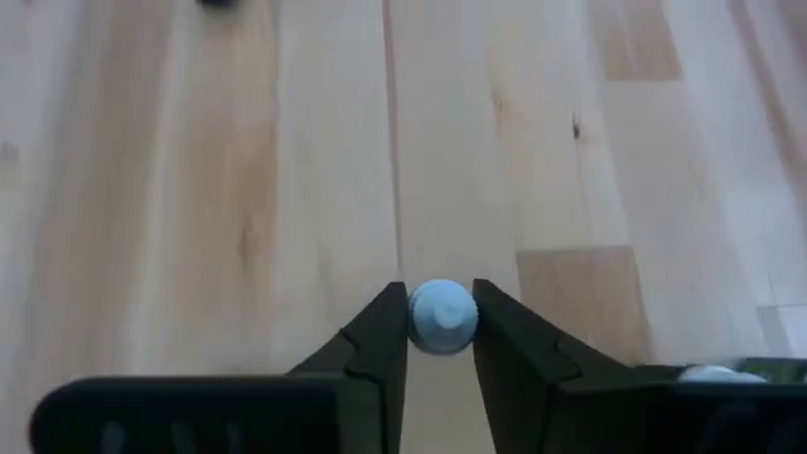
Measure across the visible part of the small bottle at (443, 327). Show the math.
Physical size ≈ 1.7 cm
Endpoints: (443, 279), (443, 355)
Size in the image = 355 − 279 = 76 px
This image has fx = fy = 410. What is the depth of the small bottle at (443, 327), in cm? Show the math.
Depth = focal length × physical size ÷ size in the image = 410 × 1.7 ÷ 76 = 9.2 cm
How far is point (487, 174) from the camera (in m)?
0.158
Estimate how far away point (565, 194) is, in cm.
15.8
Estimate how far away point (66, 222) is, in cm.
13.9
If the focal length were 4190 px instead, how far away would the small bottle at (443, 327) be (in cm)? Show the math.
Depth = focal length × physical size ÷ size in the image = 4190 × 1.7 ÷ 76 = 93.7 cm
